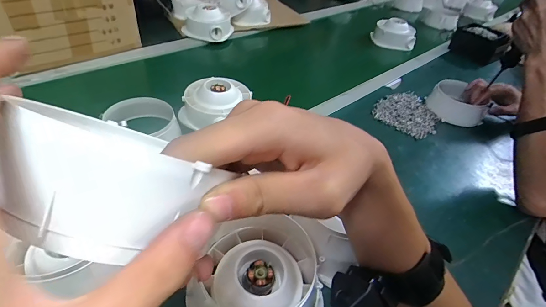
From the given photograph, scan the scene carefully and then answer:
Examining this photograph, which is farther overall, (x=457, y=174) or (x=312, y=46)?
(x=312, y=46)

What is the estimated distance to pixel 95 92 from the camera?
761mm

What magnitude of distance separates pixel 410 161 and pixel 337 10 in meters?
0.97

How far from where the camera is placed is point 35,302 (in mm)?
95

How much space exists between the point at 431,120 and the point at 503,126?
141mm

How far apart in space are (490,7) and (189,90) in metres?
1.38

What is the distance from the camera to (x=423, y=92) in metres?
0.76

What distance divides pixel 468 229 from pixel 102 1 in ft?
2.73

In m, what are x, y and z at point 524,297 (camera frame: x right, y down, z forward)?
(0.502, 0.287, 0.592)

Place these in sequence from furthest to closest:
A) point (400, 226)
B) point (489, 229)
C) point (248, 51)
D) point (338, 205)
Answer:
point (248, 51)
point (489, 229)
point (400, 226)
point (338, 205)

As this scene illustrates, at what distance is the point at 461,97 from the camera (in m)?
0.71

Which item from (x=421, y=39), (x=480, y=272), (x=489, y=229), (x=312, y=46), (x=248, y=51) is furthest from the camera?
(x=312, y=46)

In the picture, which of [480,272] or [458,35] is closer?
[480,272]

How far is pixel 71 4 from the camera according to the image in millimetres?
607

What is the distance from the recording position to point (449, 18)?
1109mm

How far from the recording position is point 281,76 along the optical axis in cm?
117.6

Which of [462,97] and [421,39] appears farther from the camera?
[421,39]

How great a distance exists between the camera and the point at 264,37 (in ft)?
3.30

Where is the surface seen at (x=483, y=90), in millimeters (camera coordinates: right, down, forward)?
(441, -132, 620)

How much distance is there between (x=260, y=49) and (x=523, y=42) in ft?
2.38

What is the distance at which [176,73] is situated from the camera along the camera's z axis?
856 millimetres

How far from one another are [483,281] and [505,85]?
0.45 metres

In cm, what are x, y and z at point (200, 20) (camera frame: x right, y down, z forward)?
(-19.9, -36.6, 81.7)
